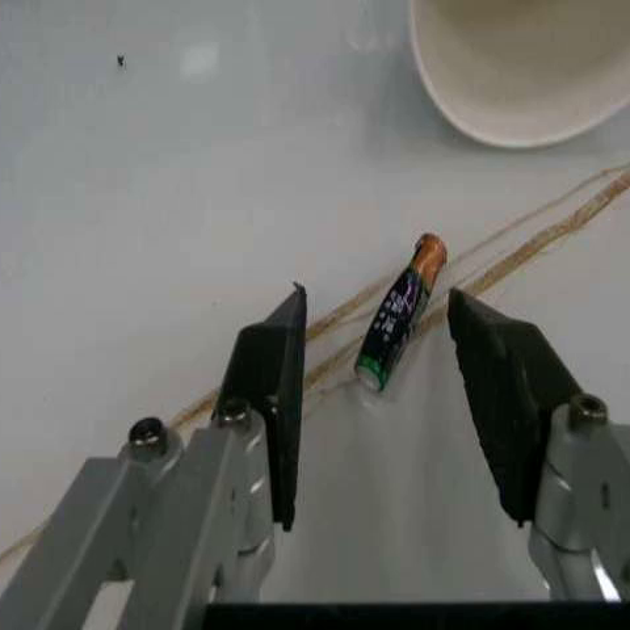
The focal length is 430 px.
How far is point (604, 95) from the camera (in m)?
0.16
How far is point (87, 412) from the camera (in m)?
0.14
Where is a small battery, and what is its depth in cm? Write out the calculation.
Pixel: (399, 313)
Opposite edges: (382, 300), (419, 320)
Size in the image = sqrt((419 - 382)^2 + (320 - 300)^2) = 42 px
True size ≈ 1.3 cm
Depth = focal length * true size / size in the image = 430 * 1.3 / 42 = 13.3 cm
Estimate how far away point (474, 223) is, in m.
0.15
